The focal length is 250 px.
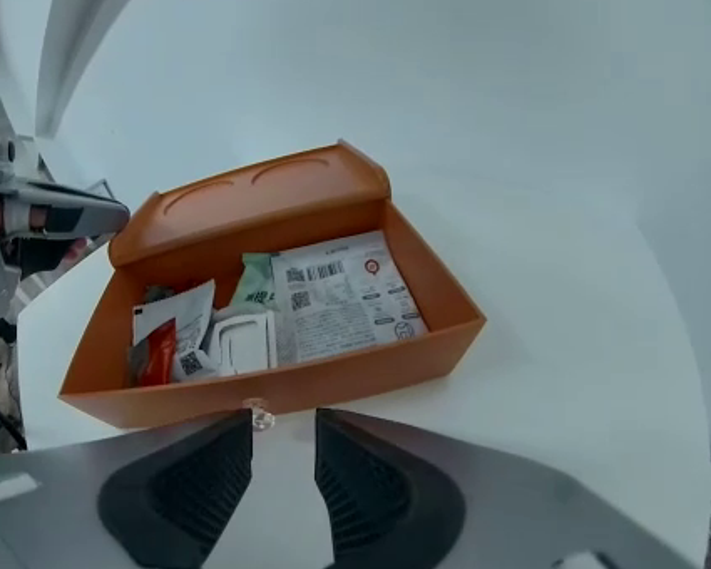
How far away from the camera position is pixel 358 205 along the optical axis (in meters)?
0.20

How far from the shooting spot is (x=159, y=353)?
14.5 cm

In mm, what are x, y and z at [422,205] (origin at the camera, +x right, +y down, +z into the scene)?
(86, -99, 318)

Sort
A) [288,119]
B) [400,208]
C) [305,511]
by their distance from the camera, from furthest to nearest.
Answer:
[288,119], [400,208], [305,511]

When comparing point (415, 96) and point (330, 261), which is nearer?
point (330, 261)

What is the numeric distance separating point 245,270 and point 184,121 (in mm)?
676

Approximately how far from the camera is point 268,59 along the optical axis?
0.36 m

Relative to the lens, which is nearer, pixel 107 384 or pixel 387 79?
pixel 107 384

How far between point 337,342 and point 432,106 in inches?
14.54

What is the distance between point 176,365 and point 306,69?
1.605 feet

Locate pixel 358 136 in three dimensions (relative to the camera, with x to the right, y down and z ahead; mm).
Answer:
(15, -259, 416)

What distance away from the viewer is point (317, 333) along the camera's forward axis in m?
0.17

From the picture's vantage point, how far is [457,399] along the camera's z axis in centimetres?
15.1

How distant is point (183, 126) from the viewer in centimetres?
55.4

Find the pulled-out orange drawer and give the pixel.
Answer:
[306,380]

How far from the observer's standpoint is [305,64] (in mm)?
354

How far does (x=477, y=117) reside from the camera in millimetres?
323

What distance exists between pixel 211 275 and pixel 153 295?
0.06 metres
